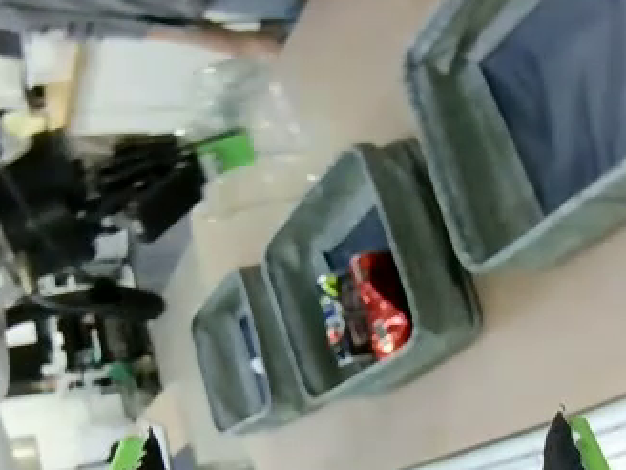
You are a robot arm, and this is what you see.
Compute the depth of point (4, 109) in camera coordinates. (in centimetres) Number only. 39.7
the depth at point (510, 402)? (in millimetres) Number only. 642
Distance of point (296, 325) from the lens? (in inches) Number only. 35.2
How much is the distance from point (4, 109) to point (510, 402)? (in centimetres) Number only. 51.0
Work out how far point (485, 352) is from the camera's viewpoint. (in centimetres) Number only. 67.1
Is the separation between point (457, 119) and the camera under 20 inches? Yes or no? no
